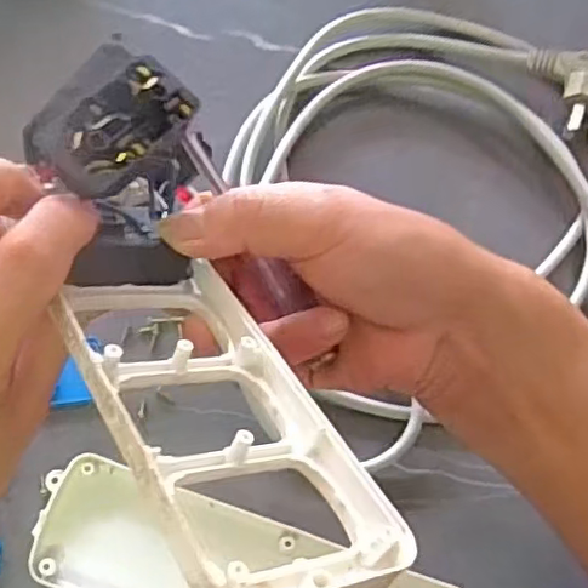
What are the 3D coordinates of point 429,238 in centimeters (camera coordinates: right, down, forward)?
(4.6, -1.7, 27.6)

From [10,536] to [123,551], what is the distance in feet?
0.183

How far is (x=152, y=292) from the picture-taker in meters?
0.267

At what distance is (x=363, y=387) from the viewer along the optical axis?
29.6 centimetres

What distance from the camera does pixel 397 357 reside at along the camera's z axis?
11.40 inches

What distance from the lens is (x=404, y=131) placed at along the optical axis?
46.3cm

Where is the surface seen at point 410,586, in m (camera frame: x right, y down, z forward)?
(0.056, 0.144, 0.348)

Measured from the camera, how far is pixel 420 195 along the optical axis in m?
0.456

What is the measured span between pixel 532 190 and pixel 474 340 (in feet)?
0.652

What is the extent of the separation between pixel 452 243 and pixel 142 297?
0.113 m

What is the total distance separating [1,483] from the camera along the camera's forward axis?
0.249 metres

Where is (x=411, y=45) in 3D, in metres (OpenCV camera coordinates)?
(0.064, -0.138, 0.471)

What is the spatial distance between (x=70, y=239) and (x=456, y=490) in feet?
0.782

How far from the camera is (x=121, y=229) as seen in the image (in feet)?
0.877

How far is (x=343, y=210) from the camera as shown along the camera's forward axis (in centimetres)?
27.1

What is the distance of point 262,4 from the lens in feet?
1.612
